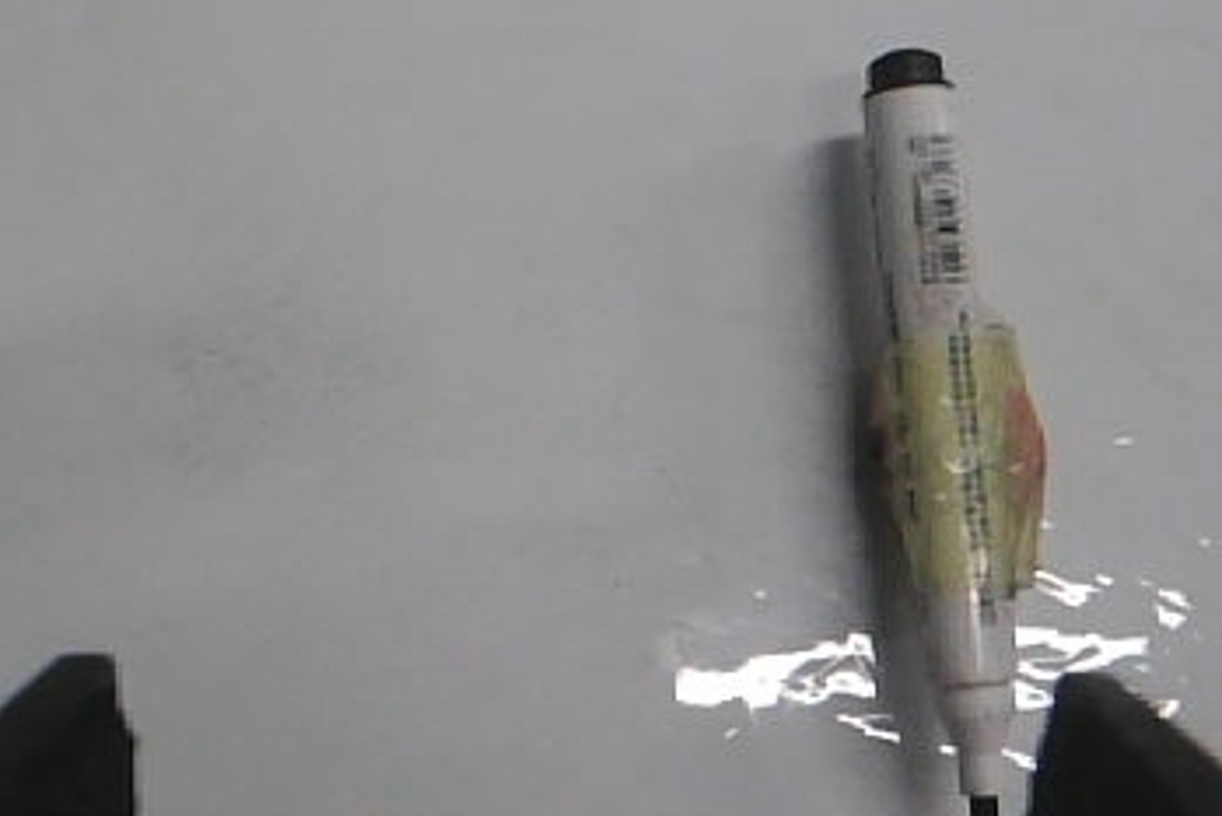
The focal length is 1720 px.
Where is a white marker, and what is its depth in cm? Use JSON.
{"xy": [968, 453], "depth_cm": 28.0}
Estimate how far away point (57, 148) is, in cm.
30.4
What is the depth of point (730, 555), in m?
0.302
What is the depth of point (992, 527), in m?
0.280
